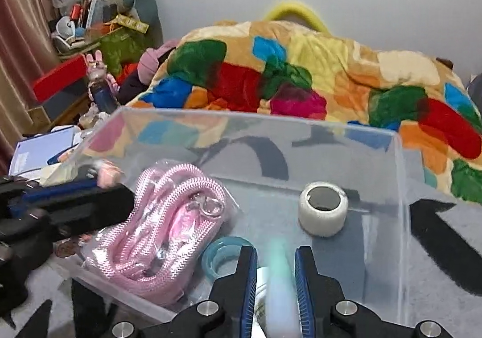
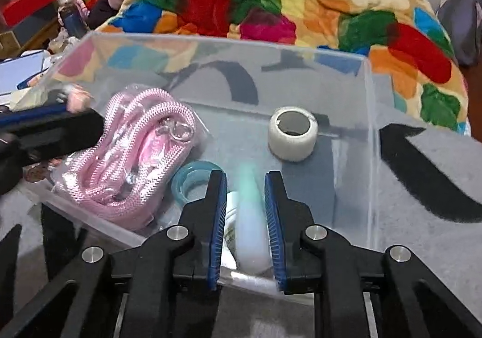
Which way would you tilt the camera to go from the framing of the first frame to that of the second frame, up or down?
down

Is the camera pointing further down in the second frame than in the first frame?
yes

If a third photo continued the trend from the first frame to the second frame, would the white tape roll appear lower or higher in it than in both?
higher

